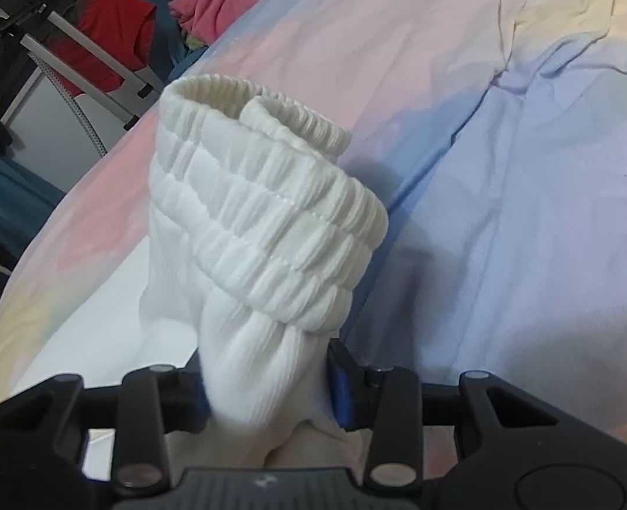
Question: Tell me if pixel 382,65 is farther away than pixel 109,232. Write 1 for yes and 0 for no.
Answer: 0

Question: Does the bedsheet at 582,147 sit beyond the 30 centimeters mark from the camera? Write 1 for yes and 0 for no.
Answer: 0

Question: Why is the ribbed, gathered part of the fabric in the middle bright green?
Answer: It isn't green; the ribbed, gathered fabric is white.

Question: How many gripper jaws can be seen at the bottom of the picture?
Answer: Two jaws

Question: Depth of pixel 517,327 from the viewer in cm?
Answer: 15.1 centimeters

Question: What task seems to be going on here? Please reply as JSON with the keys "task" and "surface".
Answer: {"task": "handling a garment with a gripper", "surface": "bed or sheet-covered surface"}

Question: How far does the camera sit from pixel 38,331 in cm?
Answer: 44.3 centimeters

